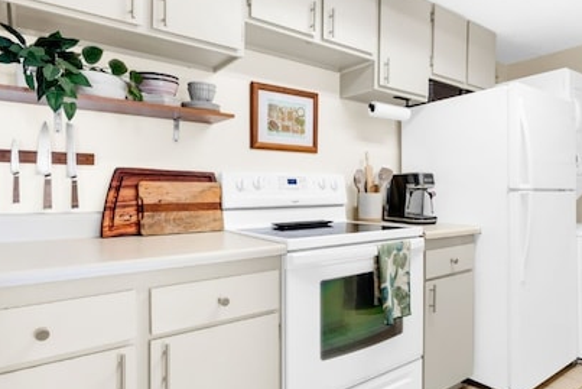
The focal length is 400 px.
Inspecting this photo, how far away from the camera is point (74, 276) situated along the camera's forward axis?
113 cm

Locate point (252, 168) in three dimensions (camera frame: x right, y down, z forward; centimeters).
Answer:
(-19, -13, 212)

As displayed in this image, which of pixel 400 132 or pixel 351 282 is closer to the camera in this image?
pixel 351 282

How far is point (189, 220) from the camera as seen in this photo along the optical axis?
1826 millimetres

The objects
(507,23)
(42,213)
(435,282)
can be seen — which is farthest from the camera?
(507,23)

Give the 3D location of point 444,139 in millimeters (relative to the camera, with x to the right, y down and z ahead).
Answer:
(951, -338, 2373)

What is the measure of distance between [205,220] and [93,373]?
2.66 feet

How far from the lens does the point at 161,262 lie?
1230mm

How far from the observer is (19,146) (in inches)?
63.6

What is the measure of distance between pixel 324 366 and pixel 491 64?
2.48 m

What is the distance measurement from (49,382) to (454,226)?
194cm

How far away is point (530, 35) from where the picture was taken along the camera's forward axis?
9.43 feet

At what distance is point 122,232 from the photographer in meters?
1.73

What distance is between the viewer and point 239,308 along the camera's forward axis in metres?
1.38

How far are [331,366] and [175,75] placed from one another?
1.45 m

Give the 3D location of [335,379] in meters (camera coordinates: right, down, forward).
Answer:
(0.18, 0.73, 1.57)

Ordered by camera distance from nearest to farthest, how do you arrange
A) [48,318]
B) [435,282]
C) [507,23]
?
[48,318] → [435,282] → [507,23]

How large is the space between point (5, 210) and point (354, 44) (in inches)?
67.0

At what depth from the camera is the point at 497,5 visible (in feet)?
7.96

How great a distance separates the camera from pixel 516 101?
201cm

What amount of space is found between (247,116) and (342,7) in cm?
75

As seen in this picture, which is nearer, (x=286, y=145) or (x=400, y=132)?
(x=286, y=145)
